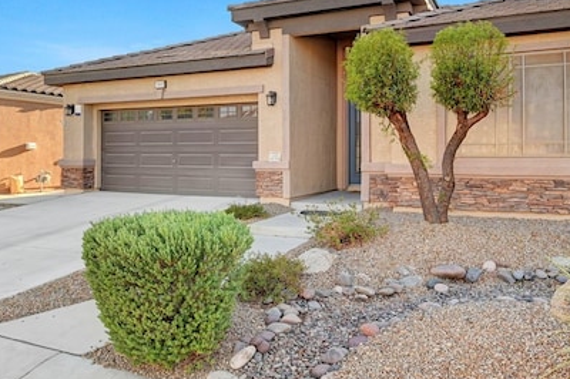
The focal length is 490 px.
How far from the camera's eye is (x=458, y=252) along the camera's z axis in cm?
653

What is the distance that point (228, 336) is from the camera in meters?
4.34

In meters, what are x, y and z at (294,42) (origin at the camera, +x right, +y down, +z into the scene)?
(0.22, -3.42, 11.20)

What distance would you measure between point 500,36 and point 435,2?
4.54 m

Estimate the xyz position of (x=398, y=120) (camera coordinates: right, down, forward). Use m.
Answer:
(1.82, -1.11, 7.74)

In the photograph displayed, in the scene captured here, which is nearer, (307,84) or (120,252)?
(120,252)

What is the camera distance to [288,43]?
36.4 feet

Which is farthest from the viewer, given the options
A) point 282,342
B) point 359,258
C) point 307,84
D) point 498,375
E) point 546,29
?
point 307,84

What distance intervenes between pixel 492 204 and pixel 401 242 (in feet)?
9.68

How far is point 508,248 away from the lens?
6.65m

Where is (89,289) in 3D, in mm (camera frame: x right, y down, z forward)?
(-2309, 1174, 6074)

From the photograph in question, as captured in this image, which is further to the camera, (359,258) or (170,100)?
(170,100)

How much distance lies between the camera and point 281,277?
5459 millimetres

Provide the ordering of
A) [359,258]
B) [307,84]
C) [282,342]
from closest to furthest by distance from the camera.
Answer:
[282,342] → [359,258] → [307,84]

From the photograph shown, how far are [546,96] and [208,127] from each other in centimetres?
774

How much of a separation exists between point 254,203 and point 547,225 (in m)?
6.00

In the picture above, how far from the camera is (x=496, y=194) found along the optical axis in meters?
8.90

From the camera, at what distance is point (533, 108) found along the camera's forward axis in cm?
863

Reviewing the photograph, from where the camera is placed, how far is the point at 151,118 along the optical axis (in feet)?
43.9

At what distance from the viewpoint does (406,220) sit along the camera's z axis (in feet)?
27.7

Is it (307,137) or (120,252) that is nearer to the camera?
(120,252)

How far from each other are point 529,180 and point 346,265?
4.37 m

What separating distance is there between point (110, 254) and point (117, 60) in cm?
1152
